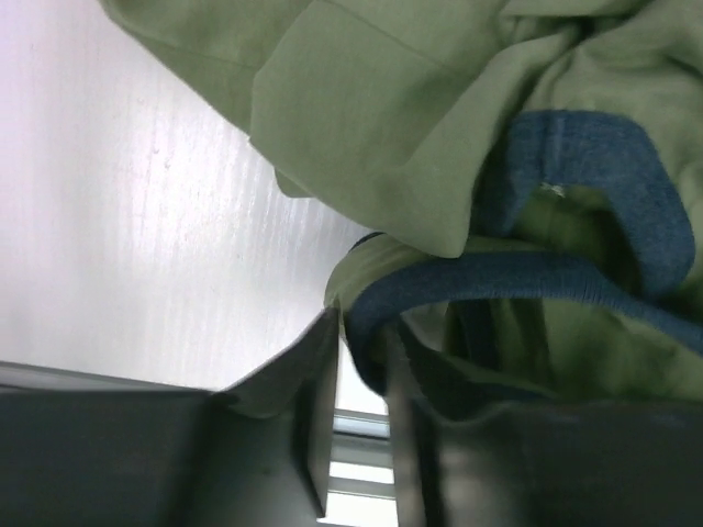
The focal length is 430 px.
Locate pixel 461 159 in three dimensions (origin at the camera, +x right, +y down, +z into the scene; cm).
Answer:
(2.6, -2.6, 10.8)

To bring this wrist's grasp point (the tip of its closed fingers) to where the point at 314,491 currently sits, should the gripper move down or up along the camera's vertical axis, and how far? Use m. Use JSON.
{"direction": "down", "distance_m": 0.017}

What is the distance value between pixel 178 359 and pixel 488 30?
7.10 inches

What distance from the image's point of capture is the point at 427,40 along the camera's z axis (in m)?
0.119

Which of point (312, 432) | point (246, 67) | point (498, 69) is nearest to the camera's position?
point (312, 432)

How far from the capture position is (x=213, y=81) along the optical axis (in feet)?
0.513

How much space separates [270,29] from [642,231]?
139mm

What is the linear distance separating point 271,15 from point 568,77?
0.362 feet

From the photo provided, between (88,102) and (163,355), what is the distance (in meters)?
0.111

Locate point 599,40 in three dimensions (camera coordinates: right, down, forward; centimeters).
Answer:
(5.5, -5.1, 9.6)

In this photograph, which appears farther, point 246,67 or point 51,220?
point 51,220

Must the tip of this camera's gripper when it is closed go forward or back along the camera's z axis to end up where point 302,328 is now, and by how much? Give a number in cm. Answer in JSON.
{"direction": "forward", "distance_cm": 4.8}

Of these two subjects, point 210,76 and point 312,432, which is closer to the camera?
point 312,432

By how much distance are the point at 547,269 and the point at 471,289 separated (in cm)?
2.1

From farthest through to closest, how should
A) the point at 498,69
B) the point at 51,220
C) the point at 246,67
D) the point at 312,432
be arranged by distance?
1. the point at 51,220
2. the point at 246,67
3. the point at 498,69
4. the point at 312,432

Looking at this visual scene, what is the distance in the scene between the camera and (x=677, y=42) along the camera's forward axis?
0.089 meters

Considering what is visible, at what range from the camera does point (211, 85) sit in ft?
0.515

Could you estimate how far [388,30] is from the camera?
120 mm

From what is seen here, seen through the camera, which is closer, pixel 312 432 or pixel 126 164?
pixel 312 432

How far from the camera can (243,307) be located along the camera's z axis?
193 mm

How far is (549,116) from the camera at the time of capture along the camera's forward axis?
99 mm

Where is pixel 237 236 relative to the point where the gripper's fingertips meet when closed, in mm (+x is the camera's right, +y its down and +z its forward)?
(-52, -31, 35)

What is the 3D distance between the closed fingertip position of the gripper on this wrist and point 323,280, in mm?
46

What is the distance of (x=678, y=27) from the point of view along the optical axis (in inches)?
3.43

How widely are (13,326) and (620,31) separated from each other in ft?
0.807

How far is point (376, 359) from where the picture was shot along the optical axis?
127mm

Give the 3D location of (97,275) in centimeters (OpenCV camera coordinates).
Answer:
(-11.3, 0.5, 18.5)
